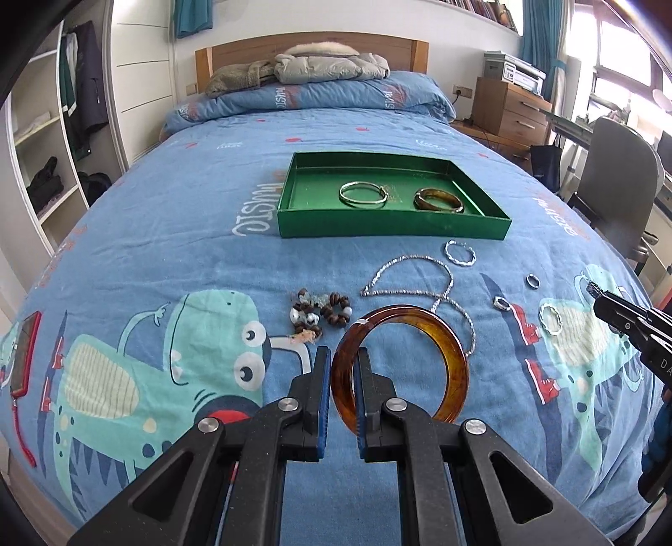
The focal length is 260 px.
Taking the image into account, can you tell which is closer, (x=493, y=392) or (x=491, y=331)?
(x=493, y=392)

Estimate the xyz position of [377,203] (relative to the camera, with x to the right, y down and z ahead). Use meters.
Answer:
(0.048, -0.111, 0.332)

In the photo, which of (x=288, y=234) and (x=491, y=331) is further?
(x=288, y=234)

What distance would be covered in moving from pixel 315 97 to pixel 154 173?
2.870ft

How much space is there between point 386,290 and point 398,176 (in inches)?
10.70

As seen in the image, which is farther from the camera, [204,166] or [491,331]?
[204,166]

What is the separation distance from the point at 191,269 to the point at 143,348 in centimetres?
10.5

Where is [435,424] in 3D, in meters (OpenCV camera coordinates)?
(0.029, 0.043, 0.069)

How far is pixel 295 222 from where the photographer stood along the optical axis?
272mm

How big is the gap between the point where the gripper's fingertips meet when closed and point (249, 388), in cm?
9.5

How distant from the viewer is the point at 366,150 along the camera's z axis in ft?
1.792

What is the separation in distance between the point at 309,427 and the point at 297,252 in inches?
8.68

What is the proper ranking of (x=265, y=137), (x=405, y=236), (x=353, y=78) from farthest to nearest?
1. (x=353, y=78)
2. (x=265, y=137)
3. (x=405, y=236)

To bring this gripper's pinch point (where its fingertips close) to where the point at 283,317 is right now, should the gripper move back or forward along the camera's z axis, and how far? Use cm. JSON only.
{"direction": "forward", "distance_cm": 8.9}

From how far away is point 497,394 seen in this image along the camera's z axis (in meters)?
0.170

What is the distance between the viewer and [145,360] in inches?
7.14

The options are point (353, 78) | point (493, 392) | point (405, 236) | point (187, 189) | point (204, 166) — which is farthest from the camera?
point (353, 78)

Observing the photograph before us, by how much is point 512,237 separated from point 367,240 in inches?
8.78

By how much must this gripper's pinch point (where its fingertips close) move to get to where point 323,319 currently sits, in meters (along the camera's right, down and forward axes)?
(-0.015, -0.006, 0.088)

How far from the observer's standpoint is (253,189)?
1.231 ft

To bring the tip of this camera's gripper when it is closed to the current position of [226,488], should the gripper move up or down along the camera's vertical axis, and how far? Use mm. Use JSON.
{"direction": "down", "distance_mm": 23}

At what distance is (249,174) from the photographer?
421mm

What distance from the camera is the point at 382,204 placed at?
13.42 inches

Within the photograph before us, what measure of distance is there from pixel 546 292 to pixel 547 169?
1.676m

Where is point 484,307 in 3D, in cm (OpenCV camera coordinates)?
(14.0, 2.1, 22.6)

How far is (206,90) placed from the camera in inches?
34.60

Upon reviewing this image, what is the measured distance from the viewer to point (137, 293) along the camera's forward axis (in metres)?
0.229
